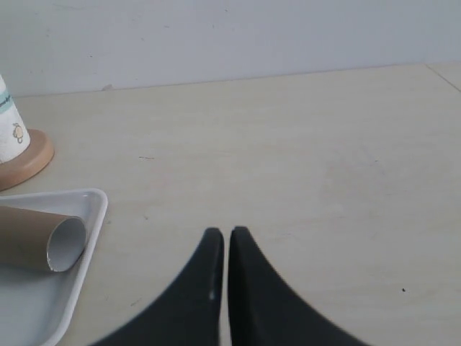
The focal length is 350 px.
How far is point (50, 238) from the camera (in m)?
0.306
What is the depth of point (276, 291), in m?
0.079
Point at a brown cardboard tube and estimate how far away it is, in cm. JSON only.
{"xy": [40, 241], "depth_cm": 30.5}
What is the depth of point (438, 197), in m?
0.375
